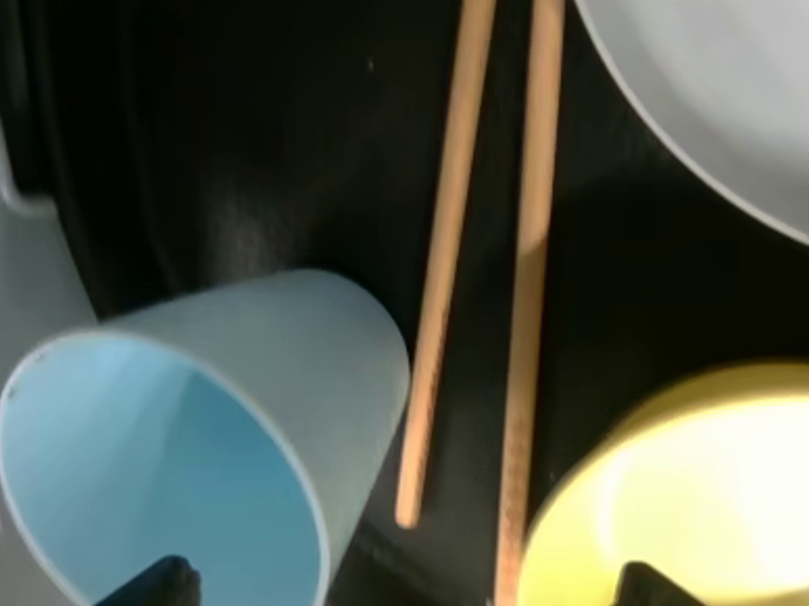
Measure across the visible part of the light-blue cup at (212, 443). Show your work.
True span ≈ 7.3 cm
Edges: (21, 362), (362, 508)
Apparent span = √((362 - 21)² + (508 - 362)²) = 371 px
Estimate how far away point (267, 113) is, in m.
0.185
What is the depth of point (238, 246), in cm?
20.3
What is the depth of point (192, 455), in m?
0.168
